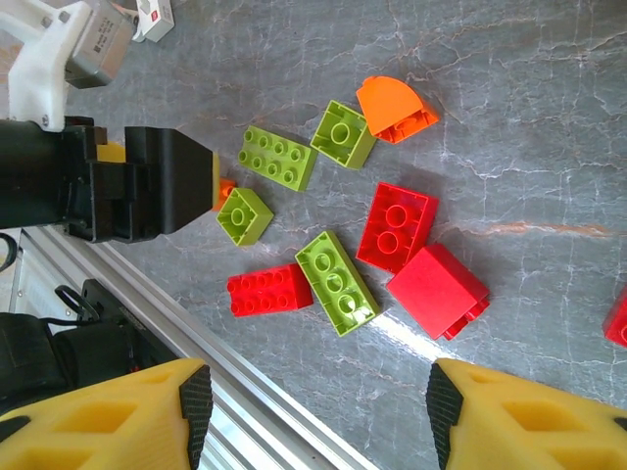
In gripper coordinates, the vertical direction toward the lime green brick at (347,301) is down.
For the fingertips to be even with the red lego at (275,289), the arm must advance 159 mm.
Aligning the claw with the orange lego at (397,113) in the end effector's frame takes 42 mm to the right and 40 mm up.
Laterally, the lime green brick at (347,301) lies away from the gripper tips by 19 mm to the right.
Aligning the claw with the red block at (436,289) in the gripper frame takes 60 mm to the right and 39 mm down.
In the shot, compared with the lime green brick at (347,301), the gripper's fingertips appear lower.
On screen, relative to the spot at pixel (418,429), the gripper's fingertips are higher.
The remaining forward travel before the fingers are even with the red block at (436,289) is 94 mm.
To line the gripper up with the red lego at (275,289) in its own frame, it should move 30 mm to the left and 84 mm down.
